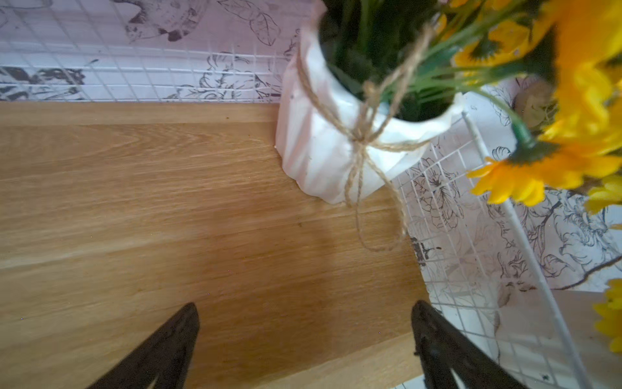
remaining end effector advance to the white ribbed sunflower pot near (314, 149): 5 centimeters
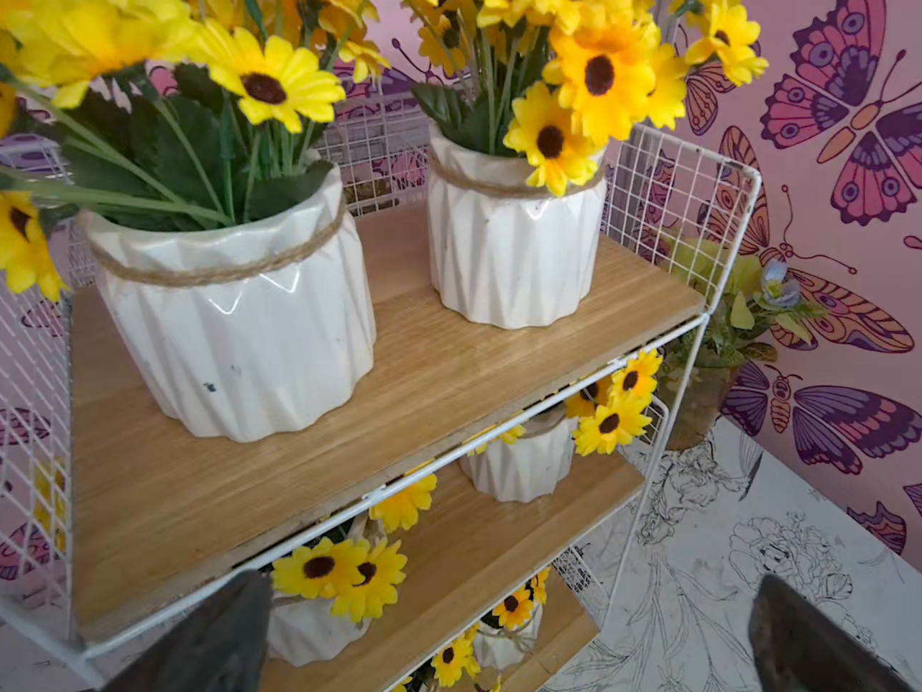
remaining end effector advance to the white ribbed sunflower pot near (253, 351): 8 centimeters
